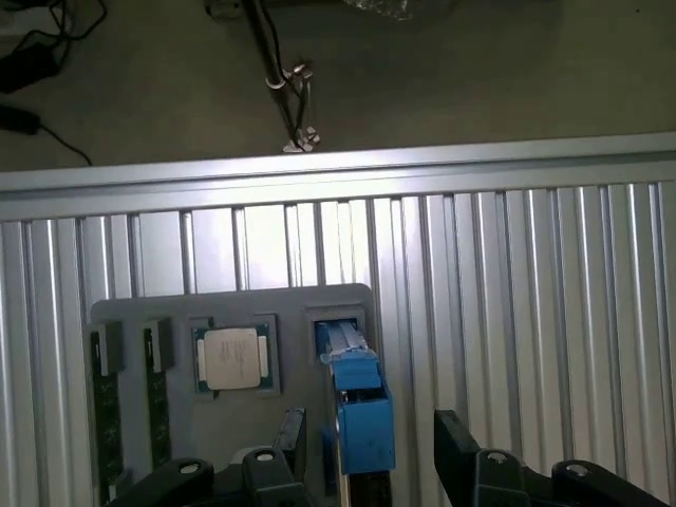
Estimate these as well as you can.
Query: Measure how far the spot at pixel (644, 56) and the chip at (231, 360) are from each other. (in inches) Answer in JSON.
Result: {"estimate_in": 57}
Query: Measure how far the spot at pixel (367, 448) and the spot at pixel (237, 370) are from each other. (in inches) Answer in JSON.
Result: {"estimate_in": 6}
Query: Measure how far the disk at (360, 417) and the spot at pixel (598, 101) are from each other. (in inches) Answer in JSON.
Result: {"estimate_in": 53}
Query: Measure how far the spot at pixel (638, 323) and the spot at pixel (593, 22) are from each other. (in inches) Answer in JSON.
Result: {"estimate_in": 48}
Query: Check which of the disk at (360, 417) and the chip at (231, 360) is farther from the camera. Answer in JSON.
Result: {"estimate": "chip"}
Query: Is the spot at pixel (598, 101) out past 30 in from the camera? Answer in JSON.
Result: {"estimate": true}
